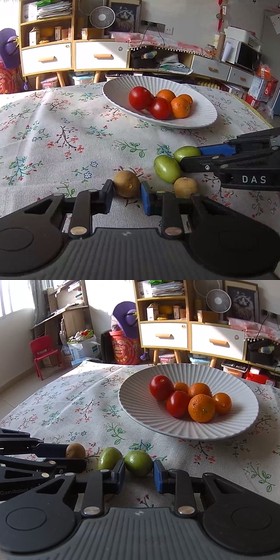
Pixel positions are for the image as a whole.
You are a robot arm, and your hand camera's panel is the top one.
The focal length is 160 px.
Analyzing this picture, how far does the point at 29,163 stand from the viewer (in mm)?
161

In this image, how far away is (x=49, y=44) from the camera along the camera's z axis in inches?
30.61

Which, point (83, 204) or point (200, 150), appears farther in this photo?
point (200, 150)

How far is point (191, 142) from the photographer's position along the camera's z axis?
0.233 metres

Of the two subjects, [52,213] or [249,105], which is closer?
[52,213]

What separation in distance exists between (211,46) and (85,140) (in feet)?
5.276

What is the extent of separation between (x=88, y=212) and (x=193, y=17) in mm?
1686

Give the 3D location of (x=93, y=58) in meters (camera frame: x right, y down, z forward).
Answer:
(-0.299, -0.549, 0.940)

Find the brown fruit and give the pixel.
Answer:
(127, 183)

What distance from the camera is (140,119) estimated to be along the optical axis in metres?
0.267

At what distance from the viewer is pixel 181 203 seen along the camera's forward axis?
0.092 metres

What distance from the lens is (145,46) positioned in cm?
98.9

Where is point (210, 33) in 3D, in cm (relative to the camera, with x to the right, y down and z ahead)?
(72.5, -106.4, 123.9)

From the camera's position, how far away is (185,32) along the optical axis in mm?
1215

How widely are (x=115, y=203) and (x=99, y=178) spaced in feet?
0.117

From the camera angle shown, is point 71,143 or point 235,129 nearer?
point 71,143

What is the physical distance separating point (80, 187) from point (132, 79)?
258 millimetres

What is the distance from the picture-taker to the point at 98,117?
0.864ft
